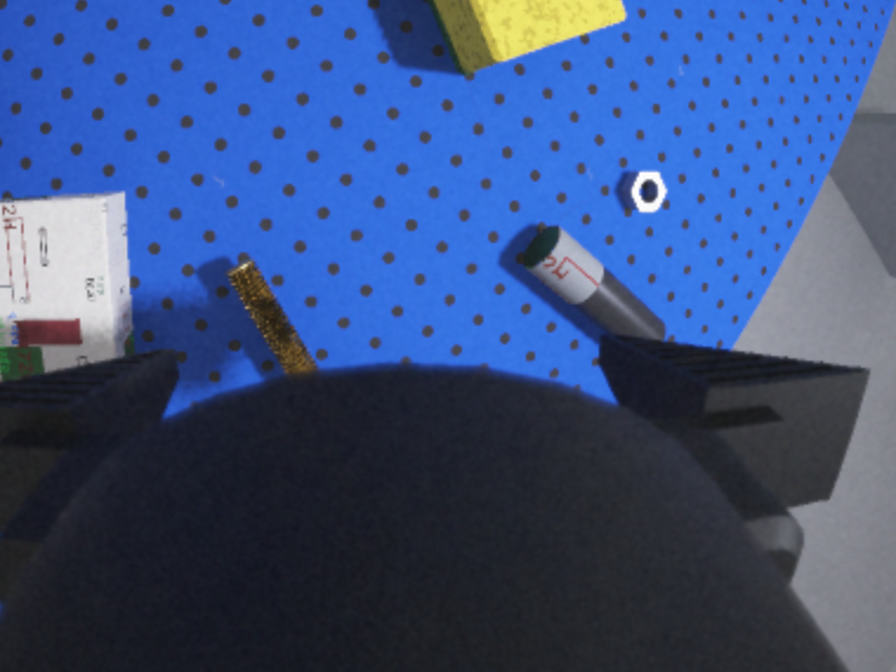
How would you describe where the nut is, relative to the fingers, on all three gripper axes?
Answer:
0.115 meters right; 0.021 meters up; 0.121 meters forward
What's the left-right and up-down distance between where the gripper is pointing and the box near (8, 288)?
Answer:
0.125 meters left; 0.001 meters up
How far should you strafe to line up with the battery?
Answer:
0.080 meters right
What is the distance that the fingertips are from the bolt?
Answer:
0.084 meters
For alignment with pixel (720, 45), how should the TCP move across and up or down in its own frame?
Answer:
0.157 meters right; 0.092 meters up
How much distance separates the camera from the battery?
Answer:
0.223 meters
